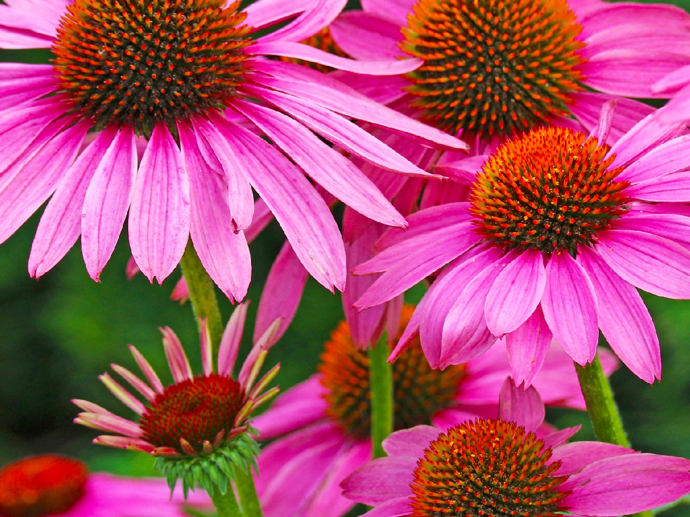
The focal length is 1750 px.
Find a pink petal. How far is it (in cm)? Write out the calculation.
Pixel: (213, 223)
Endpoints: (182, 123), (238, 300)
Size in pixels = √((238 − 182)² + (300 − 123)²) = 186 px
Actual size ≈ 3.4 cm
Depth = focal length × actual size / size in pixels = 1750 × 3.4 / 186 = 32.0 cm
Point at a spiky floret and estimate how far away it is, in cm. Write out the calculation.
Pixel: (151, 42)
Endpoints: (53, 62), (249, 27)
Size in pixels = √((249 − 53)² + (62 − 27)²) = 199 px
Actual size ≈ 3.9 cm
Depth = focal length × actual size / size in pixels = 1750 × 3.9 / 199 = 34.3 cm
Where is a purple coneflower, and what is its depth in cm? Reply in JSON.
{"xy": [565, 246], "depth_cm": 32.5}
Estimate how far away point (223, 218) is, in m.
0.324
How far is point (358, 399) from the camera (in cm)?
42.4
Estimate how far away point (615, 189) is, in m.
0.326
